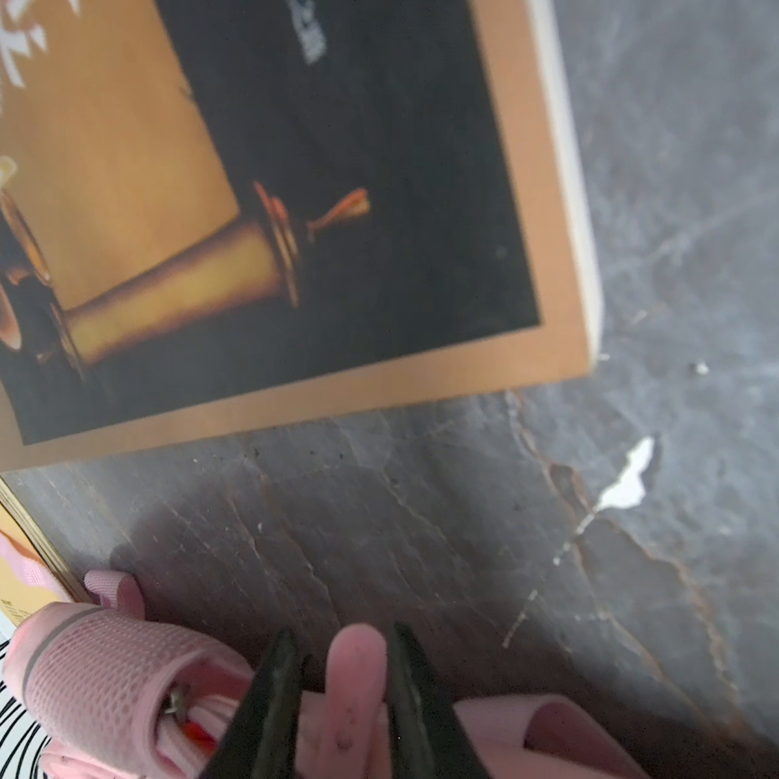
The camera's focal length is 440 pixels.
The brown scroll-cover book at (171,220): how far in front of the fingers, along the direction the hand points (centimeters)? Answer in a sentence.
Projected onto the approach axis, the distance from the fingertips to the brown scroll-cover book at (171,220) comes to 1.8 cm.
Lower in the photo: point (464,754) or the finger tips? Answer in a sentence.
Point (464,754) is lower in the photo.
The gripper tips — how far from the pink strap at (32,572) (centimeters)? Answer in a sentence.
The distance from the fingertips to the pink strap at (32,572) is 25.1 cm.
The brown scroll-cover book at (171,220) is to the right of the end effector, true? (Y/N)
N.
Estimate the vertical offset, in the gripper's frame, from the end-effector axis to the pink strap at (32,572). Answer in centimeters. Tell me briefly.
Shift 11.4 cm down.
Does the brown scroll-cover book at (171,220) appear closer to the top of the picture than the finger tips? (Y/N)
Y.
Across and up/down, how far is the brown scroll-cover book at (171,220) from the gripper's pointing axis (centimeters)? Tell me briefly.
You'd move 2.9 cm to the left and 7.9 cm up.
